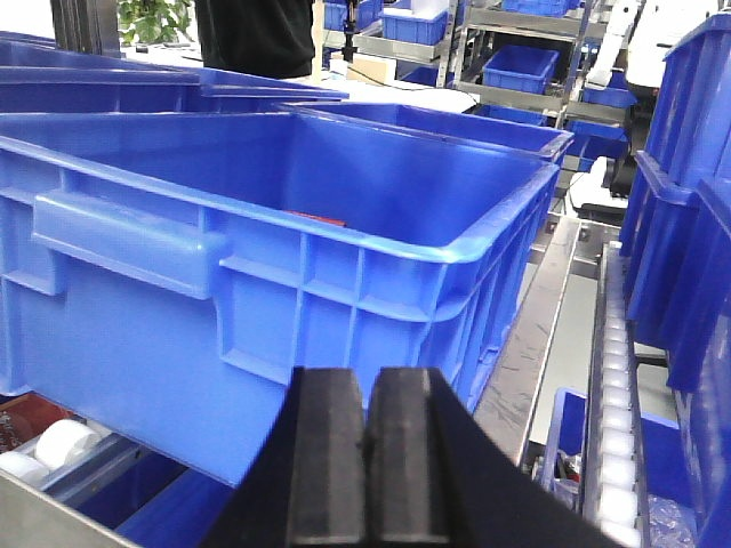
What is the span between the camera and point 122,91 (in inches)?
24.77

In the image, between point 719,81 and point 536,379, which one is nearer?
point 536,379

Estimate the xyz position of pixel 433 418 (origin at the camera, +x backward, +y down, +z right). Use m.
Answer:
(-0.093, 0.027, 0.011)

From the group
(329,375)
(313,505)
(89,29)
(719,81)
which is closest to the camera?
(313,505)

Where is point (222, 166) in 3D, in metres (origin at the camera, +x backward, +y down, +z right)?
(-0.566, -0.089, -0.142)

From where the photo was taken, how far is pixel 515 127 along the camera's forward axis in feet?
3.166

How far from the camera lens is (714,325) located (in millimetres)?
409

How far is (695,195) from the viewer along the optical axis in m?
0.535

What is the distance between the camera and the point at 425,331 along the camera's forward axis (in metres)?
0.236

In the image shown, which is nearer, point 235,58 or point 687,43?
point 687,43

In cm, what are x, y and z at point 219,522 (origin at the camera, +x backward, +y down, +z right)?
(-7.2, 3.4, -1.8)

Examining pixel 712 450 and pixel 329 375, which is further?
pixel 712 450

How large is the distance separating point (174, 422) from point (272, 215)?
0.460ft

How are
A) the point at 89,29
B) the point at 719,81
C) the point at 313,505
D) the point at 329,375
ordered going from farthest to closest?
the point at 89,29 > the point at 719,81 > the point at 329,375 > the point at 313,505

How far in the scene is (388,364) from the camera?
0.248 m

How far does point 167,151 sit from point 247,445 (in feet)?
0.977

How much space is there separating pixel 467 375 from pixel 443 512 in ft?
0.954

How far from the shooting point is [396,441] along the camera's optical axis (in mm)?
88

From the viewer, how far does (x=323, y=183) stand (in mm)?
681

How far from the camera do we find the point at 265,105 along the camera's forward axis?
837 millimetres

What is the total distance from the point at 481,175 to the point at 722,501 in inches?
14.65

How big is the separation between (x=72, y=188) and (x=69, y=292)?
0.198 ft

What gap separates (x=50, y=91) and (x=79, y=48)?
0.513m
